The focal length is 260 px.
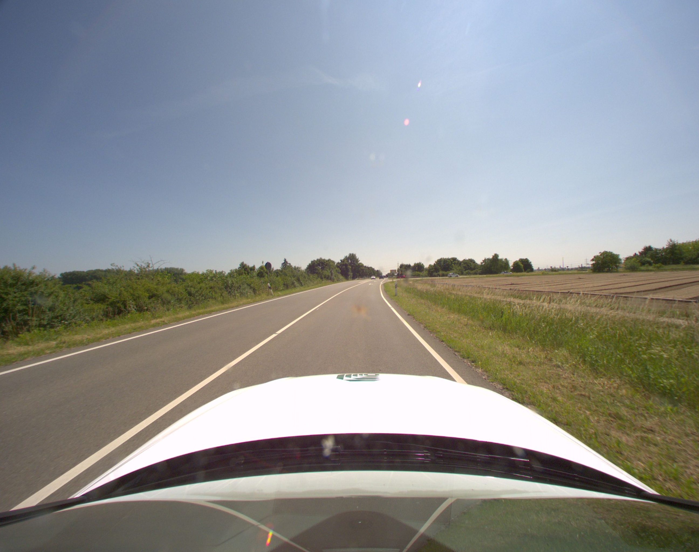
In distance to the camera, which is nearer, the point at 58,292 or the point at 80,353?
the point at 80,353

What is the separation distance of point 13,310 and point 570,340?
14.5m

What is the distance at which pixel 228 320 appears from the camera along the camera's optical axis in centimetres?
932

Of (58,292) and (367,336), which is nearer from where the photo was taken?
(367,336)

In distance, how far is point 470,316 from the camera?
946cm

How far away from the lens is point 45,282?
8.54 metres

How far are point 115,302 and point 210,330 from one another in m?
6.55

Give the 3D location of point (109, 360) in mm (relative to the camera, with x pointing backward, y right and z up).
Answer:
(-4884, -4572, -1580)

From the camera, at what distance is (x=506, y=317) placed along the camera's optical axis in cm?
714

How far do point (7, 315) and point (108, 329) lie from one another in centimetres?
234

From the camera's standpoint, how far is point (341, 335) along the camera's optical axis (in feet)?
22.2

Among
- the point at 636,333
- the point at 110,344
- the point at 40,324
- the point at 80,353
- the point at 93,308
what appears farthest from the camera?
the point at 93,308

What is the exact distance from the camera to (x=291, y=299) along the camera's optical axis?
676 inches

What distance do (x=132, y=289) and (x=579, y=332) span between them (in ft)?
51.6

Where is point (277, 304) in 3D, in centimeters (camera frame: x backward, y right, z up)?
(-1425, -422, -163)

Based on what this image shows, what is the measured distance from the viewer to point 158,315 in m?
10.5

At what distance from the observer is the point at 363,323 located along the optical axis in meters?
8.30

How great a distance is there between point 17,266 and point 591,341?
15.1 m

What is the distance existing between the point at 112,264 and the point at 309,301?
68.2 feet

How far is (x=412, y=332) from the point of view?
22.7 feet

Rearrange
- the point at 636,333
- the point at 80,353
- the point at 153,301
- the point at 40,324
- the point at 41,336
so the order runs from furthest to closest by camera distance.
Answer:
the point at 153,301 → the point at 40,324 → the point at 41,336 → the point at 80,353 → the point at 636,333

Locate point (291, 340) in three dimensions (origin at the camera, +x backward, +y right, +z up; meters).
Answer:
(-6.31, -1.53, -1.57)

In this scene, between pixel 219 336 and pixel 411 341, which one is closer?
pixel 411 341
